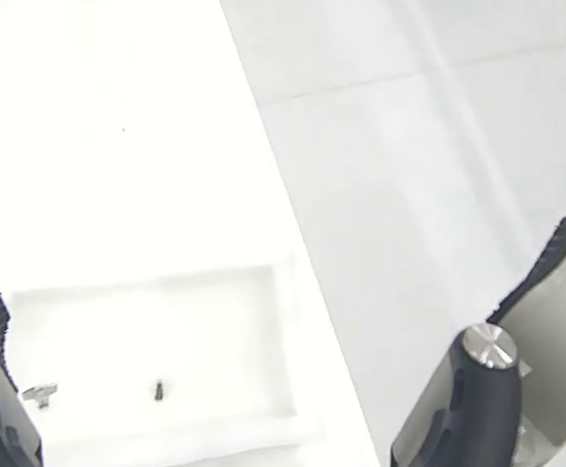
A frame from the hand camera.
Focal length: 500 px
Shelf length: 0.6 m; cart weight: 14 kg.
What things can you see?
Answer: I can see a white tray, two small metal pieces, a white table, a pale floor and parts of a gripper.
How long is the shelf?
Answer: 0.6 m
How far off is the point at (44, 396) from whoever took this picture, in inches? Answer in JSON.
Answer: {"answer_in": 15.0}
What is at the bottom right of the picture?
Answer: It is a dark gripper finger with a round silver metal disc on it.
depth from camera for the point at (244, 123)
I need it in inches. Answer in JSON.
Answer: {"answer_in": 19.5}
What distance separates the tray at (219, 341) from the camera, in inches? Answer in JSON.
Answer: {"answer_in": 16.6}
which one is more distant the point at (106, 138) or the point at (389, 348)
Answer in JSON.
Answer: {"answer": "point at (389, 348)"}
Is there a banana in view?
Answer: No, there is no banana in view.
